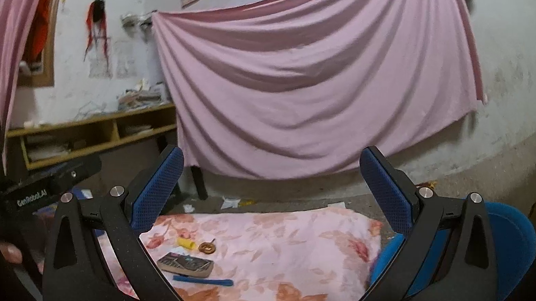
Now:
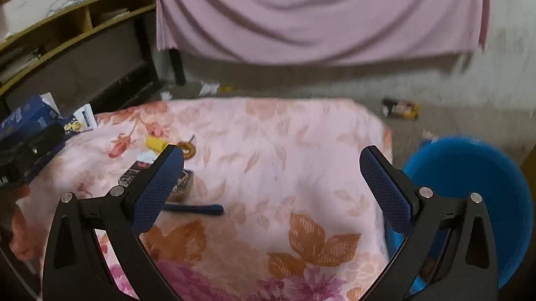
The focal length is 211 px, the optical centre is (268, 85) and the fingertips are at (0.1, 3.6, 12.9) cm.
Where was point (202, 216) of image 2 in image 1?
[218, 285]
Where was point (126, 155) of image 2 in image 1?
[160, 248]
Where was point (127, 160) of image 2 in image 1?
[162, 251]
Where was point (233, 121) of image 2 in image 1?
[244, 229]
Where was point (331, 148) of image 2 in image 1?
[313, 242]
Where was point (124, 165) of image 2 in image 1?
[159, 254]
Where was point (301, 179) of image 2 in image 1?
[290, 263]
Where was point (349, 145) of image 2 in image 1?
[328, 238]
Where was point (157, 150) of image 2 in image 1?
[185, 246]
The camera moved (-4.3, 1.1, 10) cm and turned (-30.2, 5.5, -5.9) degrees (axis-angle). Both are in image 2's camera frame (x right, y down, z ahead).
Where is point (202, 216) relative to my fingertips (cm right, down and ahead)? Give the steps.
Match in image 1: (218, 285)
Lens distortion: too large to triangulate
Estimated depth ≈ 14.8 cm
Right of the camera ≈ -5.7 cm
Down from the camera ≈ 11.1 cm
From the fingertips = (right, down, depth) - fingertips = (-5.7, 11.1, 14.8) - (0.1, 3.6, 12.9) = (-5.8, 7.5, 1.9) cm
Between the fingers? no
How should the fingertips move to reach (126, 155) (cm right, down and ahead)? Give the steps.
Match in image 1: (160, 248)
Lens distortion: too large to triangulate
Estimated depth ≈ 20.6 cm
Right of the camera ≈ -17.6 cm
Down from the camera ≈ 8.6 cm
From the fingertips = (right, down, depth) - fingertips = (-17.6, 8.6, 20.6) - (0.1, 3.6, 12.9) = (-17.7, 5.0, 7.7) cm
Between the fingers? no
